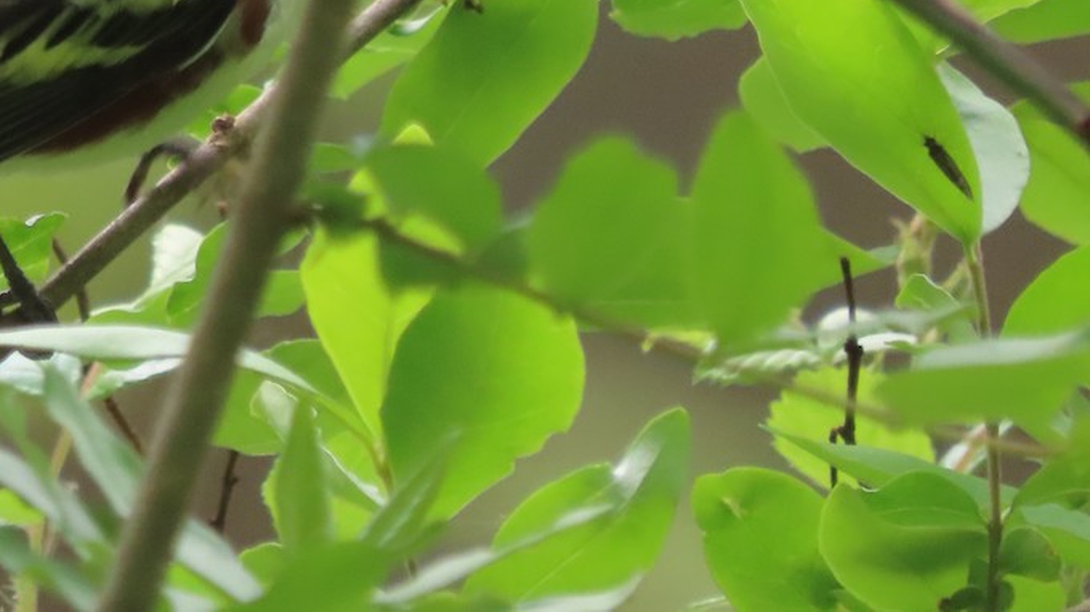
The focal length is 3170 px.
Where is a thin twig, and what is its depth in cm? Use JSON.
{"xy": [848, 366], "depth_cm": 46.3}
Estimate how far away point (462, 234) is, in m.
0.36
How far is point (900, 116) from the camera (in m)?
0.43
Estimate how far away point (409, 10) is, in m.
0.49
